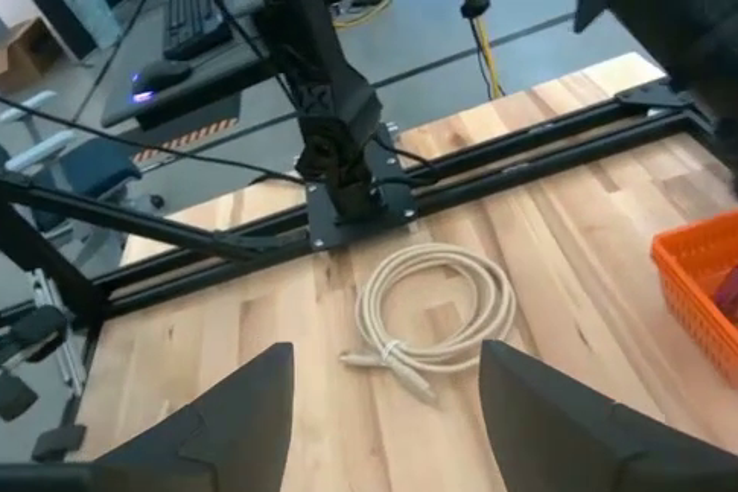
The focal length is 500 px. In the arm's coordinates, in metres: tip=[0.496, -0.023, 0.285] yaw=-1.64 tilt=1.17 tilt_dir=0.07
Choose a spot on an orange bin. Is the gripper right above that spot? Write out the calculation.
Orange bin: at (714, 311)
Going straight down, the gripper lands: below the picture
Gap right in the picture ≈ 0.170 m
Gap up in the picture ≈ 0.145 m
Picture right, in the arm's axes = (cos(yaw), sin(yaw)) = (cos(-1.64), sin(-1.64)) = (-0.069, -0.998)
Picture up, in the arm's axes = (-sin(yaw), cos(yaw)) = (0.998, -0.069)
Move = gap right × picture right + gap up × picture up = 0.170 × (-0.069, -0.998) + 0.145 × (0.998, -0.069) = (0.133, -0.180) m
New position = tip + move = (0.496, -0.023) + (0.133, -0.180) = (0.629, -0.203) m
Distance to move = √(0.133² + (-0.180)²) = 0.224 m
Lined up (within 0.02 m)? 0.224 ≥ 0.02, so no
